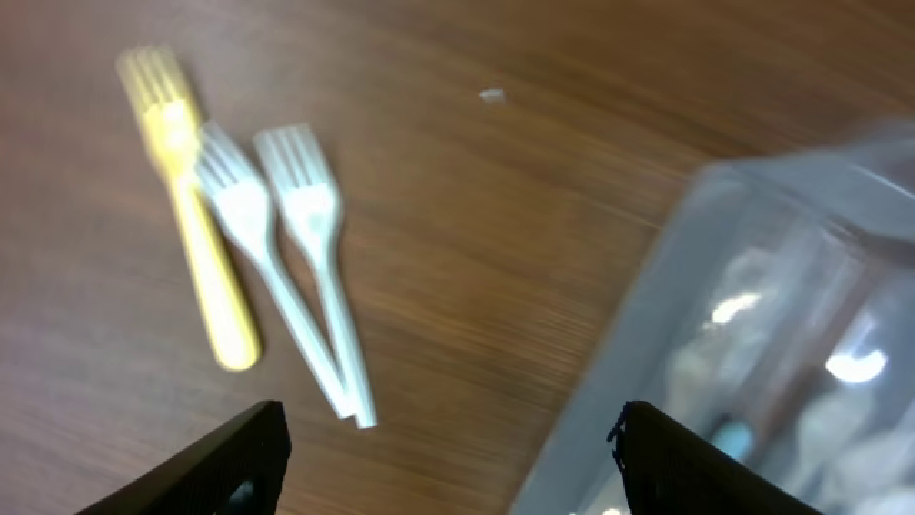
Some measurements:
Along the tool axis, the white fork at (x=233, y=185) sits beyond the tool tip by 16 cm.
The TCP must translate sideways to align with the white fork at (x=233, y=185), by 11 cm left.
